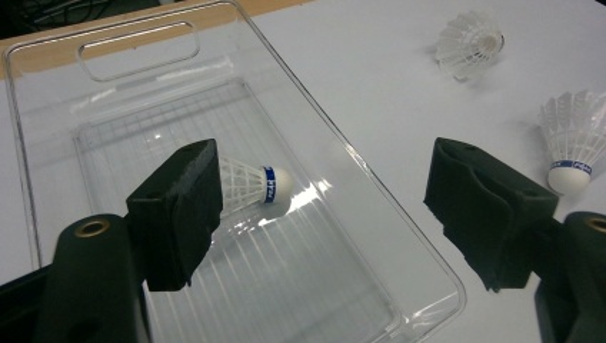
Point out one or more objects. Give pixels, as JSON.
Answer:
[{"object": "clear plastic tray", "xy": [370, 177]}]

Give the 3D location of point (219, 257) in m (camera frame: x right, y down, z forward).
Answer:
(-0.056, 0.058, 0.208)

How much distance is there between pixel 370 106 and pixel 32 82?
31.5 centimetres

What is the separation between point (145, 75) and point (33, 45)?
10.2cm

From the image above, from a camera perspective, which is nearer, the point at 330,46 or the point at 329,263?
the point at 329,263

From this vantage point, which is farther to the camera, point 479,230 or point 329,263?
point 329,263

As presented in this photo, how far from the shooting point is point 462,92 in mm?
323

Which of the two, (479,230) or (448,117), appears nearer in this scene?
(479,230)

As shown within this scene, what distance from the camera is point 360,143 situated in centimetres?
27.3

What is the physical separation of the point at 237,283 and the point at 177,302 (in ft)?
0.123

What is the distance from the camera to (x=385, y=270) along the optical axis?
0.213 m

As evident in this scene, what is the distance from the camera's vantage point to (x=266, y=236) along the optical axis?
21.9 cm

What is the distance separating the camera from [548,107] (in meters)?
0.272

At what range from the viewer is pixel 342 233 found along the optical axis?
8.86 inches

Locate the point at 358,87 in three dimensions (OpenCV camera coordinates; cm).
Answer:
(5.5, -8.5, 31.3)

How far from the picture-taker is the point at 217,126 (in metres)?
0.269

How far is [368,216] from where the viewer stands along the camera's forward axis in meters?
0.235

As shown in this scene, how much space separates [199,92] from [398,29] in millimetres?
251
